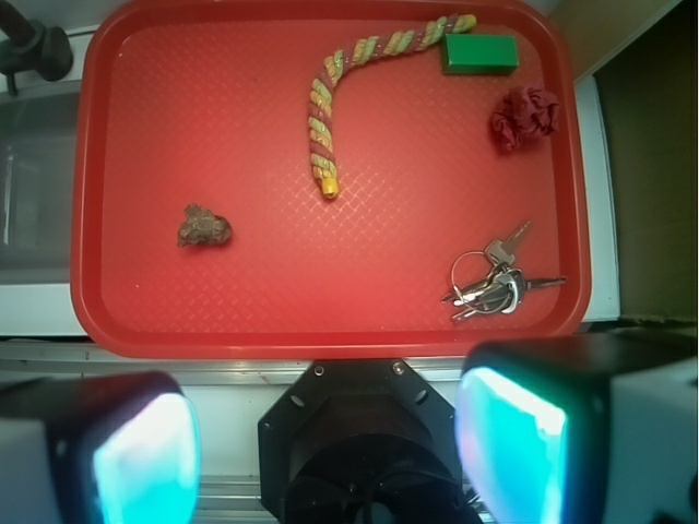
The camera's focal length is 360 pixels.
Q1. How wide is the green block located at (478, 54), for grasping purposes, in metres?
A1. The green block located at (478, 54) is roughly 0.033 m across.

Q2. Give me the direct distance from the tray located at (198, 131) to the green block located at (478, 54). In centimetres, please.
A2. The 3D distance between the tray located at (198, 131) and the green block located at (478, 54) comes to 24.1 cm.

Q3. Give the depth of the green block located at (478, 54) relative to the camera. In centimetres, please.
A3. Looking through the camera, the green block located at (478, 54) is about 28.9 cm away.

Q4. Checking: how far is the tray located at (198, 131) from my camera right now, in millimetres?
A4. The tray located at (198, 131) appears at a camera distance of 290 mm.

